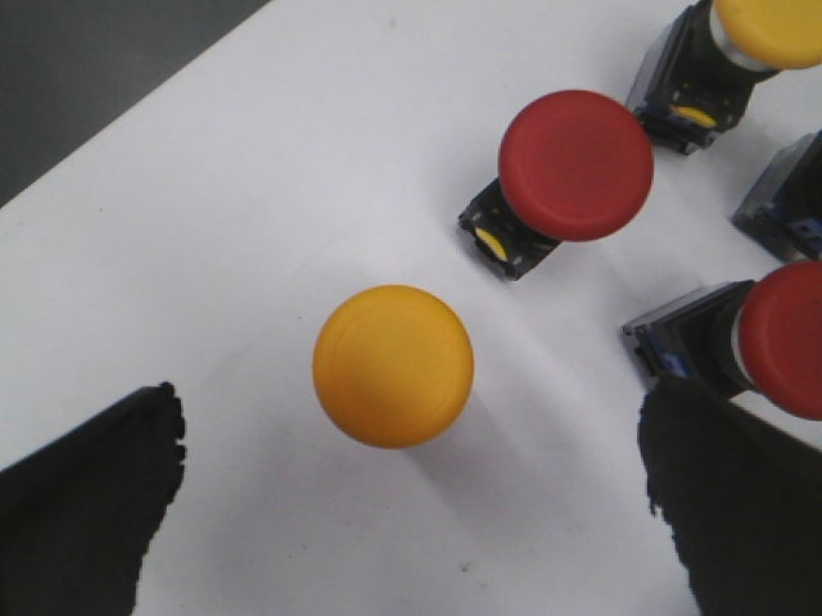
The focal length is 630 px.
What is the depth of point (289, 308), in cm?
22.1
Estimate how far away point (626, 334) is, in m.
0.225
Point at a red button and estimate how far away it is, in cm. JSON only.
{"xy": [574, 153], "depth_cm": 15.5}
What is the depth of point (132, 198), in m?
0.224
